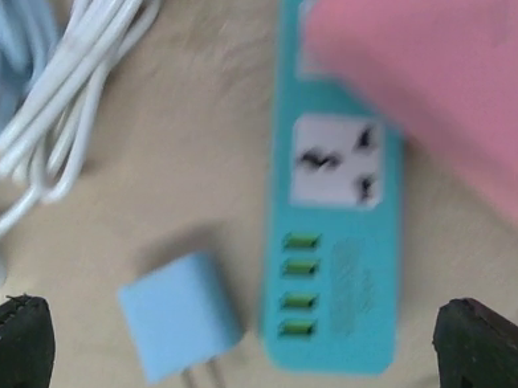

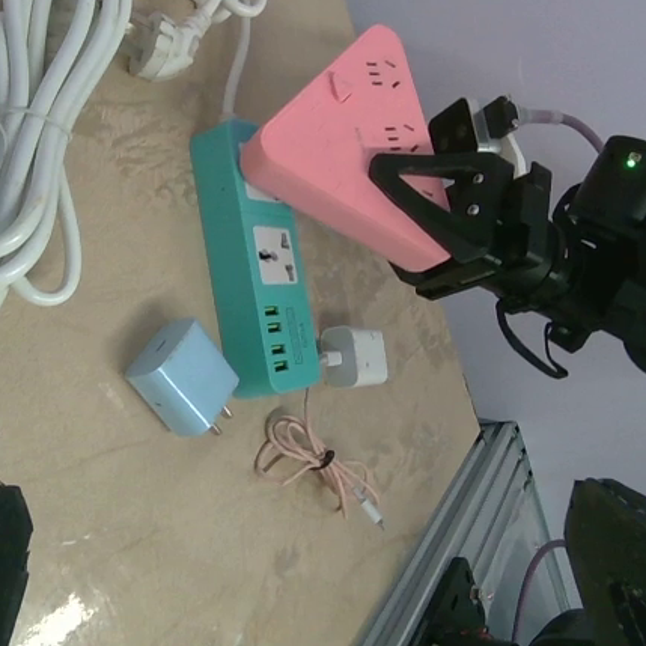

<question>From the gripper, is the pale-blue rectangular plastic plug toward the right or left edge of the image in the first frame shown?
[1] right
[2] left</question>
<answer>[2]</answer>
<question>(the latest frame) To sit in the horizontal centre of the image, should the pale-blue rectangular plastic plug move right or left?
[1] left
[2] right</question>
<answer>[2]</answer>
